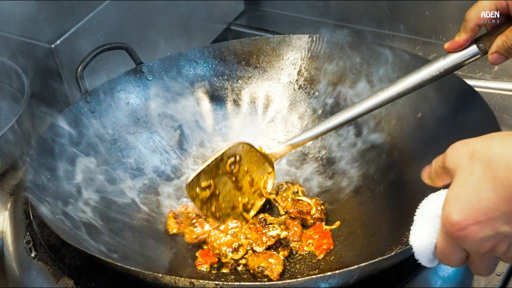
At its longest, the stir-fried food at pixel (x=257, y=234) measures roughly 0.162 meters.
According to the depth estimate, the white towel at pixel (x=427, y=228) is 0.577 meters from the camera.
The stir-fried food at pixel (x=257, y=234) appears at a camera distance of 0.676 meters.
